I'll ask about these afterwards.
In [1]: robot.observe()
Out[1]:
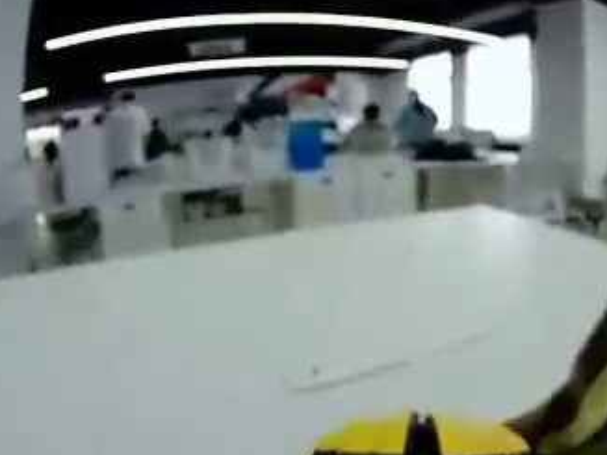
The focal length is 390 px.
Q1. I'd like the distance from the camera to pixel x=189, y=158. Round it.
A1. 7 feet

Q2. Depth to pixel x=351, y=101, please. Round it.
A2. 20 feet

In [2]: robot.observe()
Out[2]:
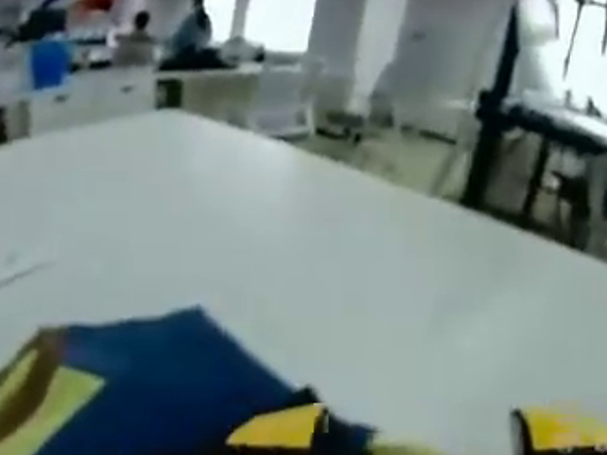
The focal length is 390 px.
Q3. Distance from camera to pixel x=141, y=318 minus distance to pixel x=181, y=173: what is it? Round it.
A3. -1 foot

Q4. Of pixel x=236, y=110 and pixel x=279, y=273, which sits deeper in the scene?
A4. Pixel x=236, y=110

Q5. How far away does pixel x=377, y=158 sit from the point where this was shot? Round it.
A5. 11 feet

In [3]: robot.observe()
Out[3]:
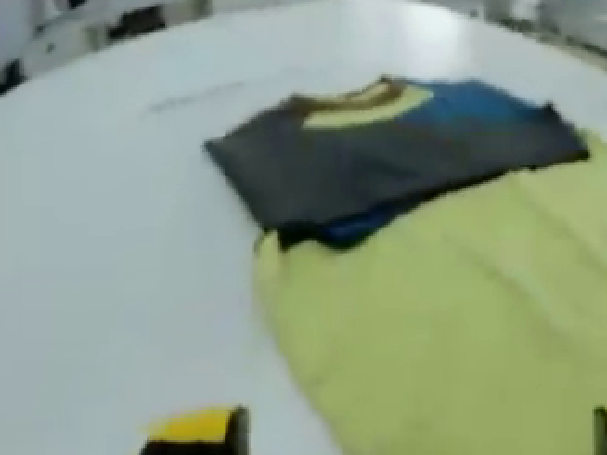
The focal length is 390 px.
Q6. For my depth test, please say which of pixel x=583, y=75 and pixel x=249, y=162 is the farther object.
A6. Pixel x=583, y=75

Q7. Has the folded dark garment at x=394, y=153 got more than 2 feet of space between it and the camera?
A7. No

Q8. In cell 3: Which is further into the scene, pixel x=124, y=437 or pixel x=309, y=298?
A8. Pixel x=309, y=298

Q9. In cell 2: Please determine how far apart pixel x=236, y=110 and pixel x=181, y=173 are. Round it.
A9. 6 feet

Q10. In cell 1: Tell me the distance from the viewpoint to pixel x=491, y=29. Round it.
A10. 15 feet

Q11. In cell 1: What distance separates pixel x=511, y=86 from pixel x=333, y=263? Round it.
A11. 17 feet

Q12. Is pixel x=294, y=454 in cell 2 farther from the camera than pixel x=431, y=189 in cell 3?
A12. No

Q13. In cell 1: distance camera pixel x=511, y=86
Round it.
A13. 15 feet

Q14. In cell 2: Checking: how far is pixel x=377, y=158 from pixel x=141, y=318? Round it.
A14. 11 feet

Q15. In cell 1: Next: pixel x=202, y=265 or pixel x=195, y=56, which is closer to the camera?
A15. Pixel x=202, y=265

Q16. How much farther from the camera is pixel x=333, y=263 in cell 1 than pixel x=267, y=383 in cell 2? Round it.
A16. 2 feet

